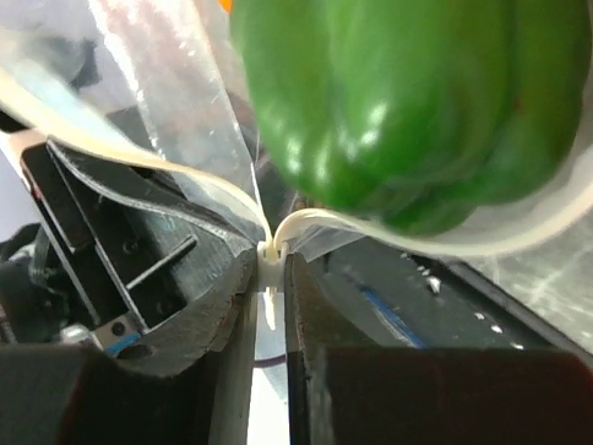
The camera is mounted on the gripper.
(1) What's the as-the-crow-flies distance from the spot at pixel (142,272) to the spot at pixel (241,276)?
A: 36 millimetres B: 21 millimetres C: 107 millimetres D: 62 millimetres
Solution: C
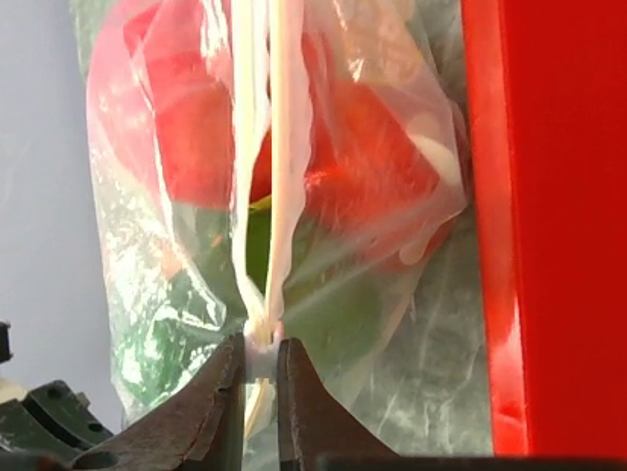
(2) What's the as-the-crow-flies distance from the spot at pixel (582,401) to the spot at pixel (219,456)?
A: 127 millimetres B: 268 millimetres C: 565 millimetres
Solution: A
